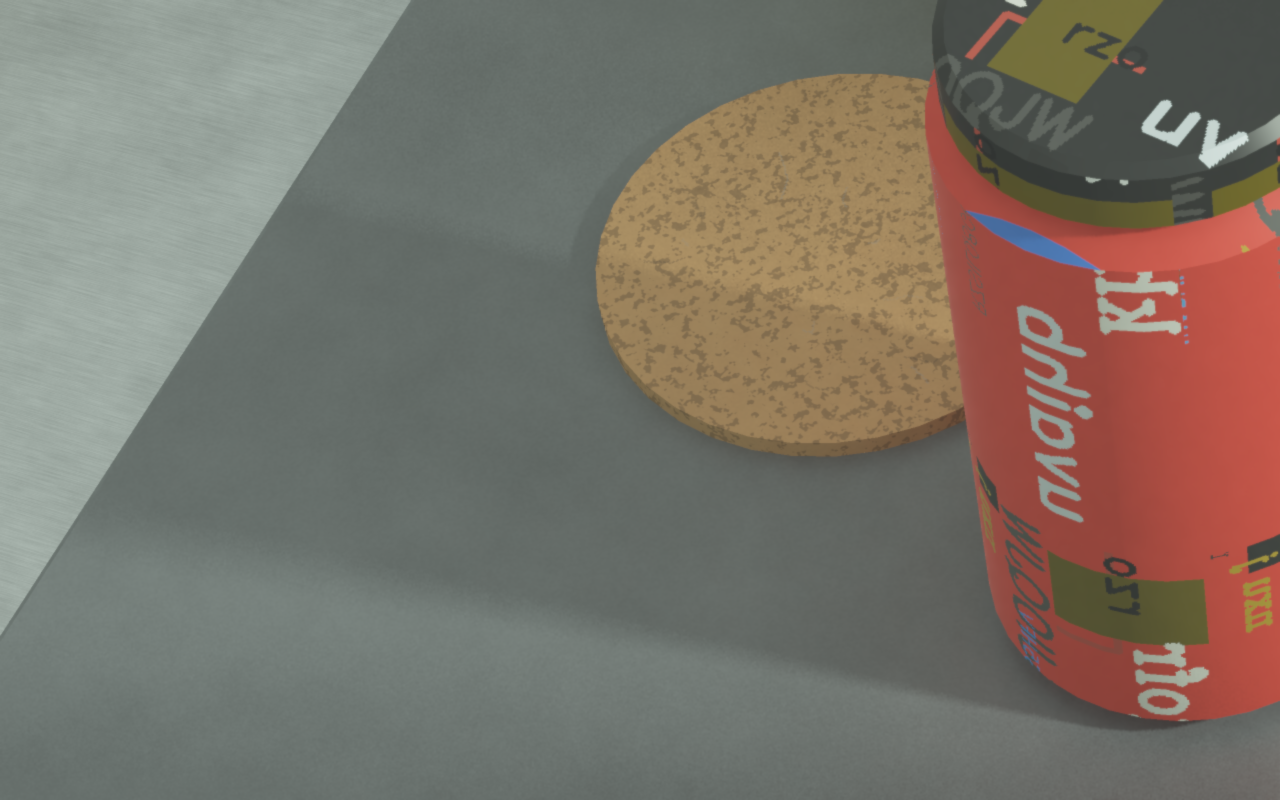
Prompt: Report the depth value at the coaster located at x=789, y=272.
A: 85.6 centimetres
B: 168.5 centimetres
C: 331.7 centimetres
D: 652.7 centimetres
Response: A

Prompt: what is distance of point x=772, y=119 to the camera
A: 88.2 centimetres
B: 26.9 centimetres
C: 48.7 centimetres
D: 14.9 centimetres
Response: A

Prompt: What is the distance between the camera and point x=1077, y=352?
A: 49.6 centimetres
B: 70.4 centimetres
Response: B

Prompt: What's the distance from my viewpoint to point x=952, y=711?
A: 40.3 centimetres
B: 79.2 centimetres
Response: B

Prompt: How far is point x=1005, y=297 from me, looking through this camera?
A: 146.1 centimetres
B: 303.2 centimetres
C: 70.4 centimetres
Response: C

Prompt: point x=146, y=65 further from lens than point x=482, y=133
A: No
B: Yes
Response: B

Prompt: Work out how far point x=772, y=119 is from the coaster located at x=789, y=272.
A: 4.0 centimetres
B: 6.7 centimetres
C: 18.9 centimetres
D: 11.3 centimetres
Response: A

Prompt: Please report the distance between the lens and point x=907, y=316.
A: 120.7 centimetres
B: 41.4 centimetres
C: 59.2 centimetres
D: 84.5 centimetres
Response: D

